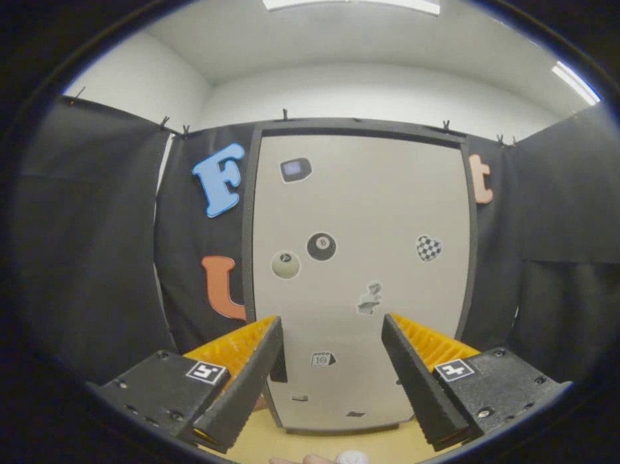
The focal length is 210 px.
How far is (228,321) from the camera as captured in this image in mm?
771

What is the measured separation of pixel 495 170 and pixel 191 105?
6.172 feet

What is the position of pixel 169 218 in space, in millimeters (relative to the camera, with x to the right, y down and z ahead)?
(-645, -70, 820)

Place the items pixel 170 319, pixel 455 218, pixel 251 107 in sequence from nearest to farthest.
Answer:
pixel 455 218 → pixel 170 319 → pixel 251 107

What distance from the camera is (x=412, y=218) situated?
28.9 centimetres

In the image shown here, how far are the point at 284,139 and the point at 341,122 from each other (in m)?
0.10

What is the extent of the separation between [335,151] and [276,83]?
1304 millimetres

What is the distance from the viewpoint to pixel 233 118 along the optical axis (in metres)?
1.06

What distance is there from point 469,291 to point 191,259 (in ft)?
3.11

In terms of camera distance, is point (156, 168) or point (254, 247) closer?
point (254, 247)

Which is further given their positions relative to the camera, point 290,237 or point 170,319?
point 170,319

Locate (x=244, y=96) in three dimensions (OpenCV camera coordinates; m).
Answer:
(-0.462, -1.041, 1.094)

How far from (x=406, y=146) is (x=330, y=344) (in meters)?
0.38

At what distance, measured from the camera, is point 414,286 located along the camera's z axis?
279 mm

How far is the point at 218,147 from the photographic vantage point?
34.36 inches

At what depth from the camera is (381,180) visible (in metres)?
0.30

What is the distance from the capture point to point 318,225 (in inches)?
11.74

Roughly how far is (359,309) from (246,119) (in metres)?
1.25

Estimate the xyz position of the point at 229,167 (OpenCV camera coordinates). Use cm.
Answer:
(-36.3, -32.8, 86.0)

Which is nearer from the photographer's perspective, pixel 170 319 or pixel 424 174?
pixel 424 174

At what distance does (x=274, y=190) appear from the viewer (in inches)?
12.06

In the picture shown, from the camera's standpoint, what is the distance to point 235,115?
106.7 cm

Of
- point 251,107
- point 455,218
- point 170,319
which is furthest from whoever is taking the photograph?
point 251,107
